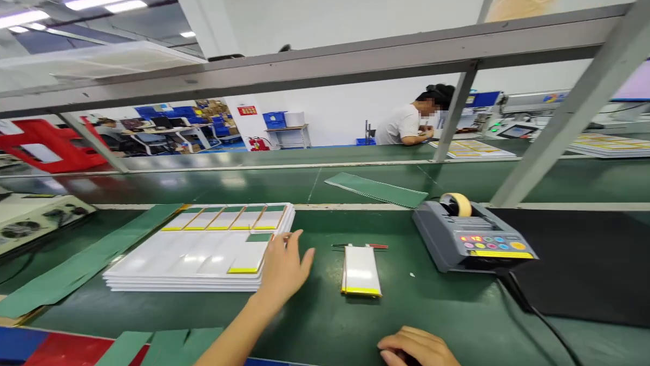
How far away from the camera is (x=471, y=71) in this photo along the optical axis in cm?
60.7

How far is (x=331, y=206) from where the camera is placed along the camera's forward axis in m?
0.619

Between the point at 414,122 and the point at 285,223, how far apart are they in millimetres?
1320

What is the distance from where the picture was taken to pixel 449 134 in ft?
2.680

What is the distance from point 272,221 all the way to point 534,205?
2.695ft

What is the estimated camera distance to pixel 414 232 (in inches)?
18.68

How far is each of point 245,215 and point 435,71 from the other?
89.7cm

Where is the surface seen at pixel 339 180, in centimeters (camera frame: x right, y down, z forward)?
(6.8, -1.7, 78.3)

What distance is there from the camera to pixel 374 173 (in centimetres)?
100.8

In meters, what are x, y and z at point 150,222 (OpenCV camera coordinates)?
(-0.627, 0.188, 0.616)

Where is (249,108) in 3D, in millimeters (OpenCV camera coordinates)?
(-1387, -1818, 3071)

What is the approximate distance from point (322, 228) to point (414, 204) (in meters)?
0.341

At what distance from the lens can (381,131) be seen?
1.481m

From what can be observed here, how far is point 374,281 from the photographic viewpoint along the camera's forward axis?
0.338 metres

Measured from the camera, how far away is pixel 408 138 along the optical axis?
4.002 feet

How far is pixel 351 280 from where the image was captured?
1.130 ft
